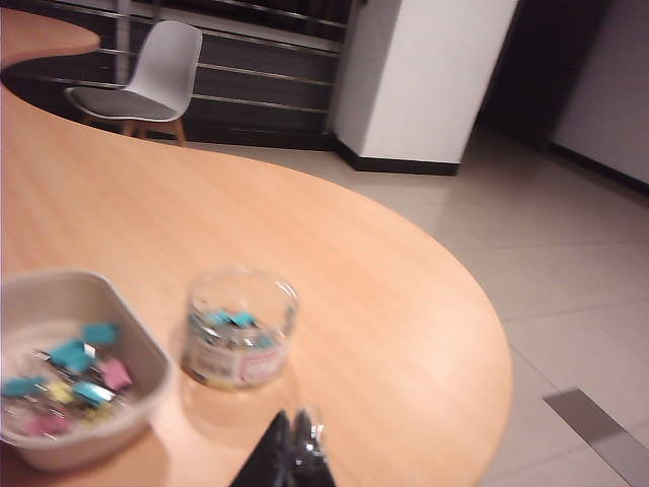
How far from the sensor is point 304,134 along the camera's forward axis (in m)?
3.687

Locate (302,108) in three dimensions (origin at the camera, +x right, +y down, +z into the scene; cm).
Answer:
(-21.6, -104.7, 360.8)

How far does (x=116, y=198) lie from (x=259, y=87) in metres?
2.949

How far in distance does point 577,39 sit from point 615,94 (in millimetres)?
716

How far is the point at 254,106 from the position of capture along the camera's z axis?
347.0 centimetres

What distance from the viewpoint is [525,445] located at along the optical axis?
1444mm

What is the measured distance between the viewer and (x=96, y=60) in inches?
111.35

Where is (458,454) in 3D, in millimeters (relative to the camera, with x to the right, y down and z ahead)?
(111, 183, 399)

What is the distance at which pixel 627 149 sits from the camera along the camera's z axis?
453.0 centimetres

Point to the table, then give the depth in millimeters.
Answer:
(385, 305), 578 millimeters

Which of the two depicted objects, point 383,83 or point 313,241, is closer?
point 313,241

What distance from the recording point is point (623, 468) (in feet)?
4.704

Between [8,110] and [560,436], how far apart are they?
5.732ft

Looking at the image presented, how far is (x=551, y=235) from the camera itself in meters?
3.174

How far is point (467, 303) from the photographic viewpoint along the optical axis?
62.6 cm

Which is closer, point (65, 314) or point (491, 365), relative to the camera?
point (65, 314)

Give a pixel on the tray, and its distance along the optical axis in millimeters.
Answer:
(61, 376), 366 millimeters

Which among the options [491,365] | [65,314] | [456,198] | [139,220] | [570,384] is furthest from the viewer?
[456,198]

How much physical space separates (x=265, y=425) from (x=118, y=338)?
147mm
